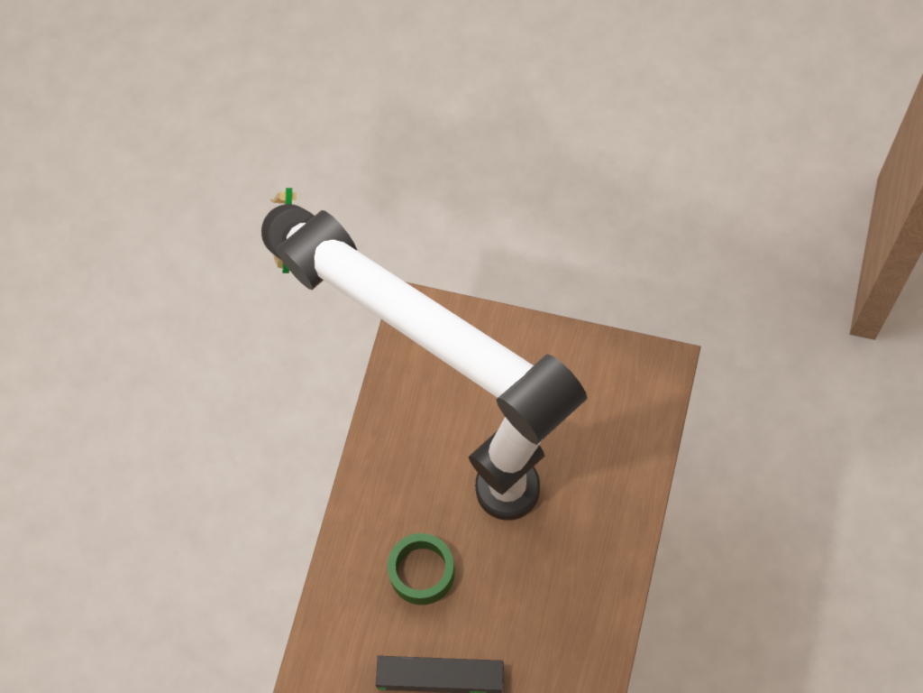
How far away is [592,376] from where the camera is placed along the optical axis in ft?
8.667

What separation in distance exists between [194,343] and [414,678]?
1.258 metres

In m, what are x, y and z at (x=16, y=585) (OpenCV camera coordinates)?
(-0.895, 0.479, 3.304)

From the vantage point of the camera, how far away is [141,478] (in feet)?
11.078

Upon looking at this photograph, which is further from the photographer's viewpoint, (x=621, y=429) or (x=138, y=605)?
(x=138, y=605)

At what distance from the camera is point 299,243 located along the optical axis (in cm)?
225.4

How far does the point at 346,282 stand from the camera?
2.212m

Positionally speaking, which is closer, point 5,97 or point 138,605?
point 138,605

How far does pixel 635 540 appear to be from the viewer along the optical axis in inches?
100.03

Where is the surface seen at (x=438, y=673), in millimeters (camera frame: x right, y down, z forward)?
(-34, 485, 2439)

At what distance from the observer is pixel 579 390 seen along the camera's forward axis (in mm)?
2007

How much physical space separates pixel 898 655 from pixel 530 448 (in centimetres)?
132.4

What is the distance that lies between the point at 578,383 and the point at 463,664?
62.8cm

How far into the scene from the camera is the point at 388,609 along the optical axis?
2516 mm

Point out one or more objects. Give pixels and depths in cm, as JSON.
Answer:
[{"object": "box", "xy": [439, 674], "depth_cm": 243.9}]

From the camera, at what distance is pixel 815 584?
10.648ft

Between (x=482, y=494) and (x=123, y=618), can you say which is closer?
(x=482, y=494)

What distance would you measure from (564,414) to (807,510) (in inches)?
56.30
